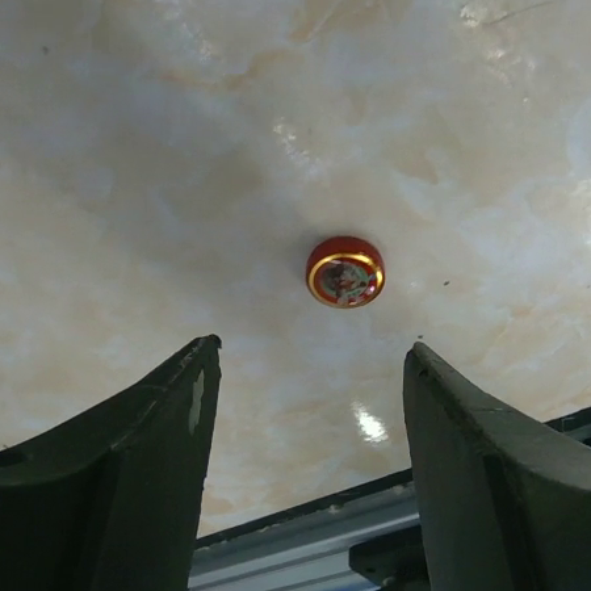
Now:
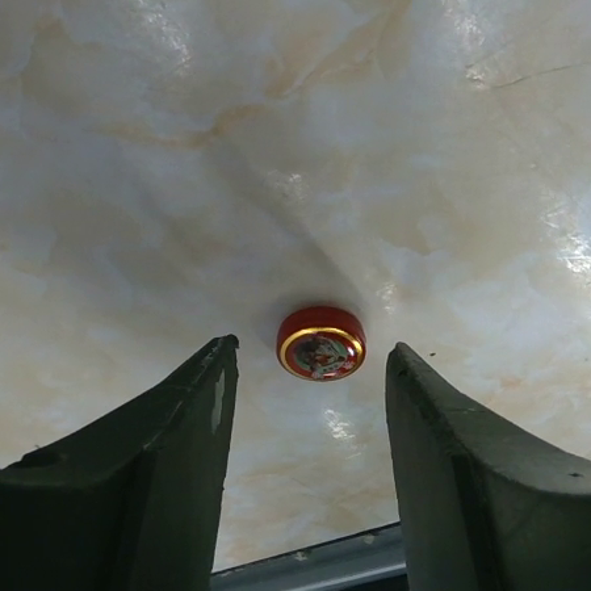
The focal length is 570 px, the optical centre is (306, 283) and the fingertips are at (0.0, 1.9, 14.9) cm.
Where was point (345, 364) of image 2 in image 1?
[366, 289]
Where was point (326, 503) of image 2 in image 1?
[355, 443]
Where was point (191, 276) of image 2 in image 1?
[229, 211]
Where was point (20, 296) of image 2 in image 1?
[84, 234]
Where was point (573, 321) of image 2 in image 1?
[573, 246]
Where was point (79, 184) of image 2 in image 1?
[136, 127]
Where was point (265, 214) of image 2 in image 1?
[294, 150]
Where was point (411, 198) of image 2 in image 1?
[419, 131]
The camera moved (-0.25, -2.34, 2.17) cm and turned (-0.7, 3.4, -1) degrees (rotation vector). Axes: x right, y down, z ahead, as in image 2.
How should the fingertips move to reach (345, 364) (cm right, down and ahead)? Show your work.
Match in image 1: (366, 289)
Lens distortion: small
Corrected for the turn = (366, 289) rotated by (0.7, -3.4, 1) degrees = (332, 283)
Parallax in y = 283 − 364 = -81 px
Pixels from centre = 283 − 283 = 0 px
Depth = (focal length × move down − pixels from centre × move ahead) ÷ parallax = (570 × (-2.34) − 0 × 2.17) ÷ (-81) = (-1333.8 − 0) ÷ (-81) = -1333.8 ÷ (-81) = 16.5 cm
Right of the camera = (x − centre x) × depth ÷ focal length = (345 − 306) × 16.5 ÷ 570 = 1.1 cm
Down from the camera = (y − centre y) × depth ÷ focal length = (364 − 283) × 16.5 ÷ 570 = 2.3 cm
From the fingertips = (right, down, depth) − fingertips = (1.1, 2.3, 16.5) − (0.0, 1.9, 14.9) = (1.1, 0.4, 1.6) cm
Between the fingers? maybe
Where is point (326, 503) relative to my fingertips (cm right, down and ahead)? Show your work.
Match in image 1: (355, 443)
Lens distortion: small
Corrected for the turn = (355, 443) rotated by (0.7, -3.4, 1) degrees = (318, 436)
Parallax in y = 436 − 503 = -67 px
Pixels from centre = 436 − 283 = 153 px
Depth = (focal length × move down − pixels from centre × move ahead) ÷ parallax = (570 × (-2.34) − 153 × 2.17) ÷ (-67) = (-1333.8 − 332.01) ÷ (-67) = -1665.81 ÷ (-67) = 24.9 cm
Right of the camera = (x − centre x) × depth ÷ focal length = (326 − 306) × 24.9 ÷ 570 = 0.9 cm
Down from the camera = (y − centre y) × depth ÷ focal length = (503 − 283) × 24.9 ÷ 570 = 9.6 cm
From the fingertips = (right, down, depth) − fingertips = (0.9, 9.6, 24.9) − (0.0, 1.9, 14.9) = (0.9, 7.7, 10.0) cm
Between the fingers? no
